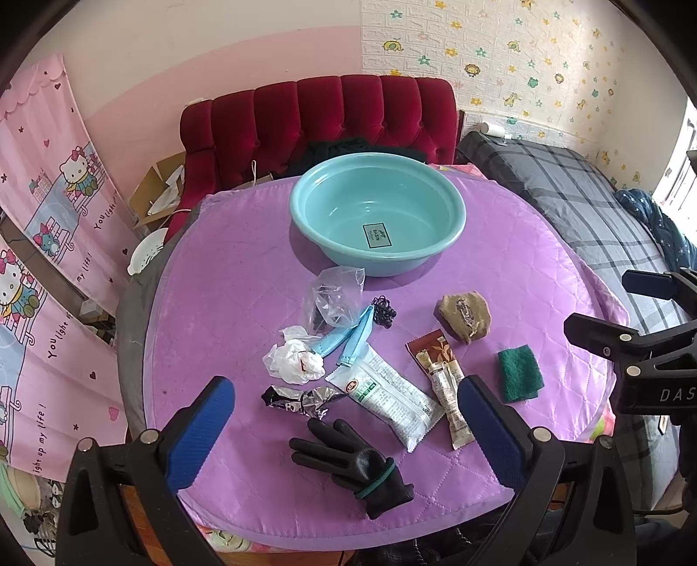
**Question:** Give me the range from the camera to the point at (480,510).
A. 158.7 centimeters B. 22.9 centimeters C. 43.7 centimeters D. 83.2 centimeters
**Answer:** B.

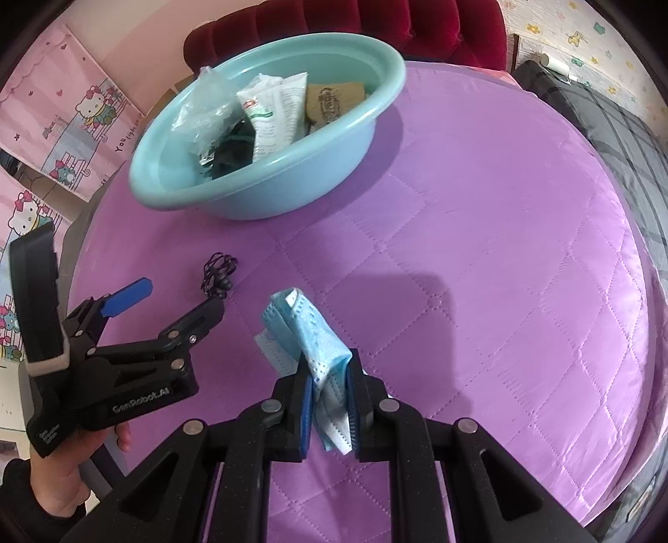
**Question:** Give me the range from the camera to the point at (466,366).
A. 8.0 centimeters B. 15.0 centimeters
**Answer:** B.

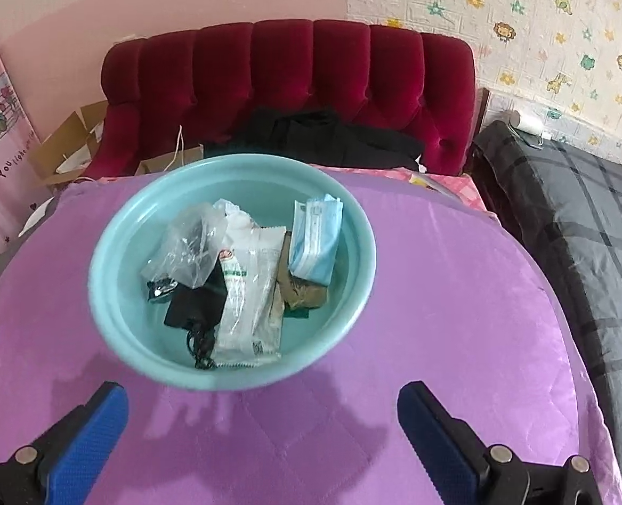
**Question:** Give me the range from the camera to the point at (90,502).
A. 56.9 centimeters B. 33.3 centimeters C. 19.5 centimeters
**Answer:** C.

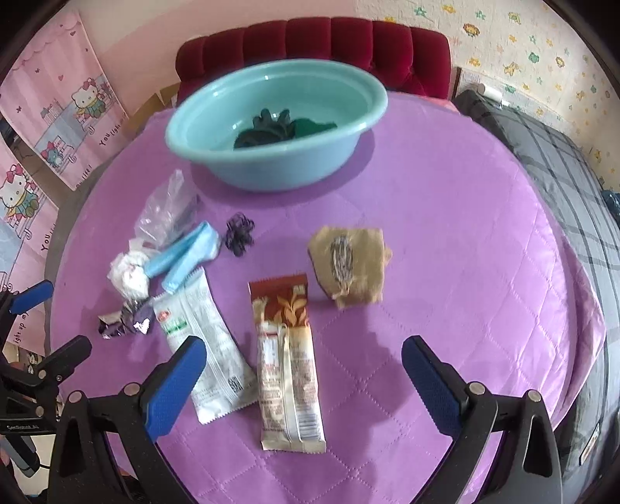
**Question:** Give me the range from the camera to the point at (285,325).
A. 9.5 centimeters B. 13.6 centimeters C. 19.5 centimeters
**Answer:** C.

